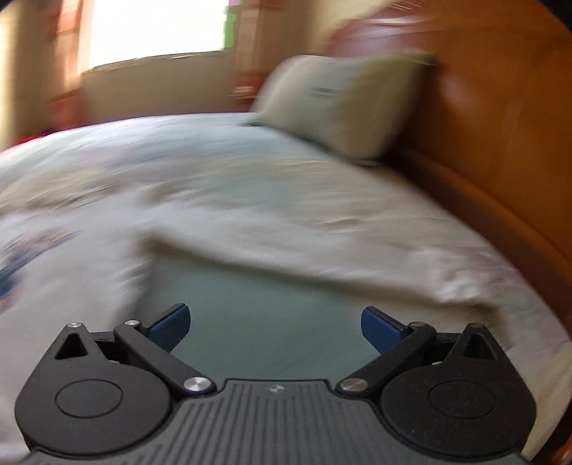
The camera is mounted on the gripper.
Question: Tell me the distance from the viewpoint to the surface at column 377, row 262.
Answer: Somewhere near 28.8 centimetres.

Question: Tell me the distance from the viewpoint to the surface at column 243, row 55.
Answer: Somewhere near 197.4 centimetres.

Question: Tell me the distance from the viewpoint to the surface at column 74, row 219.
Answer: Somewhere near 34.4 centimetres.

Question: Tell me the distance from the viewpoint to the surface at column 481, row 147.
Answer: Somewhere near 38.2 centimetres.

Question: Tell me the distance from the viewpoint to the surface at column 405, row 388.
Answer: Somewhere near 5.1 centimetres.

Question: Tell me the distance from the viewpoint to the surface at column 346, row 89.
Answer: Somewhere near 57.9 centimetres.

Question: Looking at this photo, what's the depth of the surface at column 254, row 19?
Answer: Approximately 169.5 centimetres.

